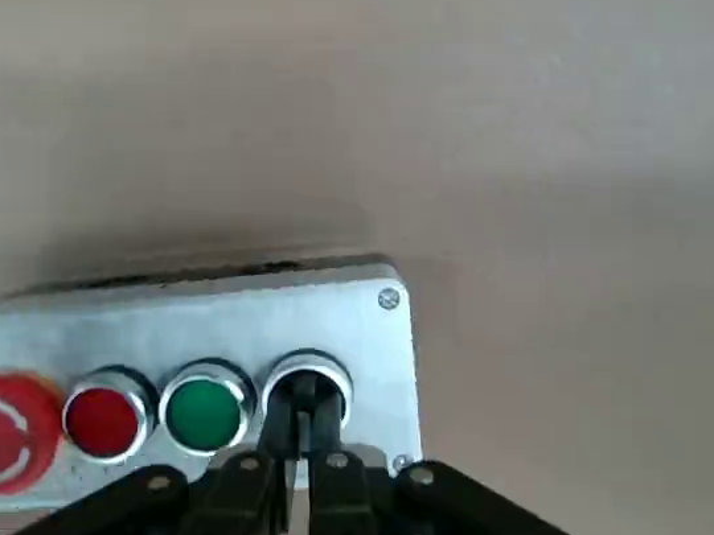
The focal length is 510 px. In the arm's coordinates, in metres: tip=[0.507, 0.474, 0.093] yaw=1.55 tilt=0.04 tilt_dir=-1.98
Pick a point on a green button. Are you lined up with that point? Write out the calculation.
Green button: pixel (205, 414)
Where the gripper would land: (326, 336)
Offset right in the image ≈ -0.033 m
Offset up in the image ≈ -0.002 m
Image right, in the arm's axes = (cos(yaw), sin(yaw)) = (cos(1.55), sin(1.55)) = (0.021, 1.000)
Image up, in the arm's axes = (-sin(yaw), cos(yaw)) = (-1.000, 0.021)
Move = offset right * image right + offset up * image up = -0.033 * (0.021, 1.000) + (-0.002) * (-1.000, 0.021) = (0.001, -0.033) m
Target = tip + move = (0.507, 0.474) + (0.001, -0.033) = (0.508, 0.441) m
Length of the move = sqrt(0.001^2 + (-0.033)^2) = 0.033 m
Lined up (within 0.02 m)? 0.033 >= 0.02, so no
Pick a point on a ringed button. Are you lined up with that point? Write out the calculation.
Ringed button: pixel (339, 370)
Where the gripper would land: (326, 336)
Offset right in the image ≈ 0.009 m
Offset up in the image ≈ 0.011 m (measured in the arm's xy plane; from this camera angle, the point appears below the landing spot)
Image right, in the arm's axes = (cos(yaw), sin(yaw)) = (cos(1.55), sin(1.55)) = (0.021, 1.000)
Image up, in the arm's axes = (-sin(yaw), cos(yaw)) = (-1.000, 0.021)
Move = offset right * image right + offset up * image up = 0.009 * (0.021, 1.000) + 0.011 * (-1.000, 0.021) = (-0.011, 0.009) m
Target = tip + move = (0.507, 0.474) + (-0.011, 0.009) = (0.496, 0.483) m
Length of the move = sqrt((-0.011)^2 + 0.009^2) = 0.014 m
Lined up (within 0.02 m)? 0.014 < 0.02, so yes
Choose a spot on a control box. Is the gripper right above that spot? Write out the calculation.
Control box: pixel (232, 325)
Where the gripper would land: (326, 336)
Offset right in the image ≈ -0.027 m
Offset up in the image ≈ 0.024 m
Image right, in the arm's axes = (cos(yaw), sin(yaw)) = (cos(1.55), sin(1.55)) = (0.021, 1.000)
Image up, in the arm's axes = (-sin(yaw), cos(yaw)) = (-1.000, 0.021)
Move = offset right * image right + offset up * image up = -0.027 * (0.021, 1.000) + 0.024 * (-1.000, 0.021) = (-0.025, -0.026) m
Target = tip + move = (0.507, 0.474) + (-0.025, -0.026) = (0.482, 0.448) m
Length of the move = sqrt((-0.025)^2 + (-0.026)^2) = 0.036 m
Lined up (within 0.02 m)? 0.036 >= 0.02, so no
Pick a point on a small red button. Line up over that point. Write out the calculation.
Small red button: pixel (109, 422)
Where the gripper would land: (326, 336)
Offset right in the image ≈ -0.064 m
Offset up in the image ≈ -0.004 m
Image right, in the arm's axes = (cos(yaw), sin(yaw)) = (cos(1.55), sin(1.55)) = (0.021, 1.000)
Image up, in the arm's axes = (-sin(yaw), cos(yaw)) = (-1.000, 0.021)
Move = offset right * image right + offset up * image up = -0.064 * (0.021, 1.000) + (-0.004) * (-1.000, 0.021) = (0.003, -0.064) m
Target = tip + move = (0.507, 0.474) + (0.003, -0.064) = (0.510, 0.410) m
Length of the move = sqrt(0.003^2 + (-0.064)^2) = 0.064 m
Lined up already (within 0.02 m)? 0.064 >= 0.02, so no
